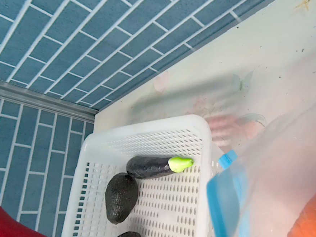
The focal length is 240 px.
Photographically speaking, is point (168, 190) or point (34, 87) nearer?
point (168, 190)

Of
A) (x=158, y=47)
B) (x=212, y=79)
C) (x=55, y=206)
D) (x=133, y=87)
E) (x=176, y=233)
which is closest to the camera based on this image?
(x=176, y=233)

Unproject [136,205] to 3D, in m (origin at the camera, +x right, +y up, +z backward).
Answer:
(-0.039, -0.170, -0.528)

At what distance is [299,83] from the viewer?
0.990 ft

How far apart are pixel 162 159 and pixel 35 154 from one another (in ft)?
1.409

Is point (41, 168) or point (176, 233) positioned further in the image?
point (41, 168)

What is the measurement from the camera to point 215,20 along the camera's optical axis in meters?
0.466

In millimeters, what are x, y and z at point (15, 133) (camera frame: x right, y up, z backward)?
(-344, -38, -727)

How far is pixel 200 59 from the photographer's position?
19.31 inches

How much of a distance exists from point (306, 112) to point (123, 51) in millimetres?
415

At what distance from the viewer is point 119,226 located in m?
0.534

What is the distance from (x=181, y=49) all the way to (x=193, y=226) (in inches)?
13.73

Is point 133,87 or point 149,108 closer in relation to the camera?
point 149,108

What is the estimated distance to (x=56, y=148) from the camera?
771mm

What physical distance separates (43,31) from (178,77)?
0.270 metres

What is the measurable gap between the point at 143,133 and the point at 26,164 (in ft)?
1.454

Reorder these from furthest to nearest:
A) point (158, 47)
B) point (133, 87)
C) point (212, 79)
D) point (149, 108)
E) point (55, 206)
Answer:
point (55, 206) > point (133, 87) > point (149, 108) > point (158, 47) > point (212, 79)

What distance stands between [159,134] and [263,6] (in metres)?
0.279

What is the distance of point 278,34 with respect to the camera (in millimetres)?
353

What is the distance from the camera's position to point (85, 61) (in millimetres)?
621

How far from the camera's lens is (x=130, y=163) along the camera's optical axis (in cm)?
50.7

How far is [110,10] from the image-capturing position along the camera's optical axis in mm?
481

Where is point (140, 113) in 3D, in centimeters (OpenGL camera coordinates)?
(-3.3, 0.9, -61.8)
